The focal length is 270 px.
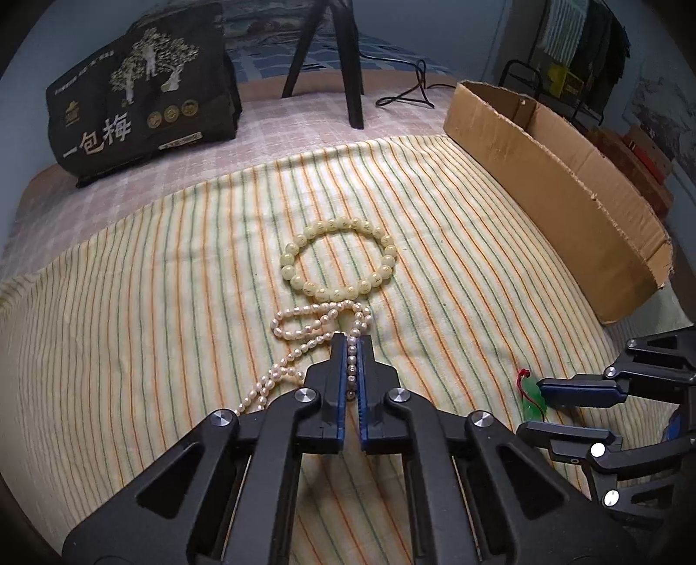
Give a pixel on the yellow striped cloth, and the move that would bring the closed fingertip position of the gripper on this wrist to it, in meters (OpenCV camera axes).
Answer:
[174, 304], offset (-0.097, -0.018, -0.004)

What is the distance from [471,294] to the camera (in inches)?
5.66

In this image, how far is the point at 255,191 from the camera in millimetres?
176

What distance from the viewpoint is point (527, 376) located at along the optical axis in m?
0.118

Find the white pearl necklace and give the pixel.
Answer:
(313,322)

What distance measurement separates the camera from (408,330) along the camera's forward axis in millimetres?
131

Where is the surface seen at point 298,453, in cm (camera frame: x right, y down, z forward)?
(-1.4, 5.1, 6.3)

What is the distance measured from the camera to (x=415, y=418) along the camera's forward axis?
6.8 centimetres

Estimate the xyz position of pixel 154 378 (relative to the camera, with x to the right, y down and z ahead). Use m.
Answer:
(-0.099, 0.053, 0.103)

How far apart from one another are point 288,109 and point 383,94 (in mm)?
138

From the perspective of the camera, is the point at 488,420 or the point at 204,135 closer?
the point at 488,420

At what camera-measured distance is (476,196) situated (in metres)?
0.191

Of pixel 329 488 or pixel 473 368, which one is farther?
pixel 473 368

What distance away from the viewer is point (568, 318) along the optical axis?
13.7cm

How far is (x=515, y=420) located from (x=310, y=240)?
0.508 ft

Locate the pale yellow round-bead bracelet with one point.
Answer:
(339,265)

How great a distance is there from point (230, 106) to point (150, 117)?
0.269 feet

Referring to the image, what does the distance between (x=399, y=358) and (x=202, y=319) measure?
10.2 centimetres

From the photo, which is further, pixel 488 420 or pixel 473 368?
pixel 473 368

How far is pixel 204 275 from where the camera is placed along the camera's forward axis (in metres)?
0.138
